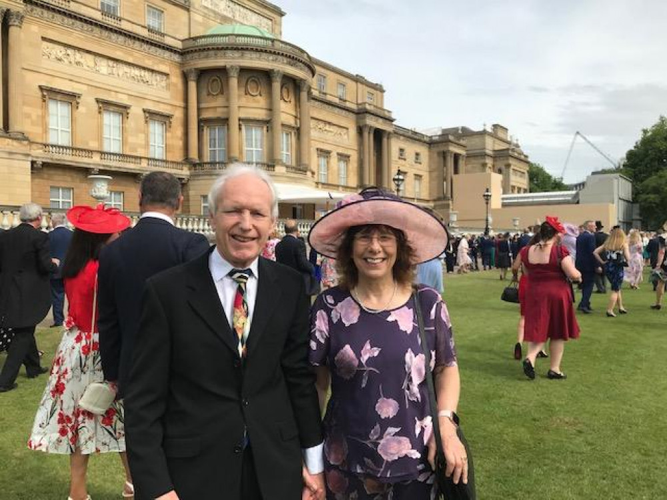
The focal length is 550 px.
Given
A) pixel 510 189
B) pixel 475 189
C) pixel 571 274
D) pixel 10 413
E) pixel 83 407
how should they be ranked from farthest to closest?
pixel 510 189 → pixel 475 189 → pixel 571 274 → pixel 10 413 → pixel 83 407

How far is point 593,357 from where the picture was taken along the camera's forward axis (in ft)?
28.0

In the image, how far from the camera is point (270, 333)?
2.27m

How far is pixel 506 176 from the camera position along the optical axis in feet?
230

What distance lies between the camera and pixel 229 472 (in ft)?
7.08

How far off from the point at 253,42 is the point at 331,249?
31444 mm

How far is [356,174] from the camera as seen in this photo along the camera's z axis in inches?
1848

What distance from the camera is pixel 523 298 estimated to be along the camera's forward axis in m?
8.34

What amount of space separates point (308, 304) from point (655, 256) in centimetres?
2144

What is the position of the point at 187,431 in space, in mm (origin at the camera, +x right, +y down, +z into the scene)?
(-569, 710, 2143)

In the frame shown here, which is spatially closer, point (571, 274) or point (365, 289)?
point (365, 289)

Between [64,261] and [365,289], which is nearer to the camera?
[365,289]

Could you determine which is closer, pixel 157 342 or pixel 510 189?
pixel 157 342

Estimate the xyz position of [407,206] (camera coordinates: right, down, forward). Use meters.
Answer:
(0.35, -0.20, 2.57)

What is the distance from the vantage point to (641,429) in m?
5.43

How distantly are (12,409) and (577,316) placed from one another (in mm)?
11266

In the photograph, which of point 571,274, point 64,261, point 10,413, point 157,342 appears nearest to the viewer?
point 157,342

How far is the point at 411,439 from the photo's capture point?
243cm

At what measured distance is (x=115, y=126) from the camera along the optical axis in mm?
29281

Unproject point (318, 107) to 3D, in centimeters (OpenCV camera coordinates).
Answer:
(-115, -1092, 4188)

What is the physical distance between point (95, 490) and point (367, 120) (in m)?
44.4

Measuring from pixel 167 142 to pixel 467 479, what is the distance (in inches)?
1260

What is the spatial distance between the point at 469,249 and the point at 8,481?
2828 centimetres
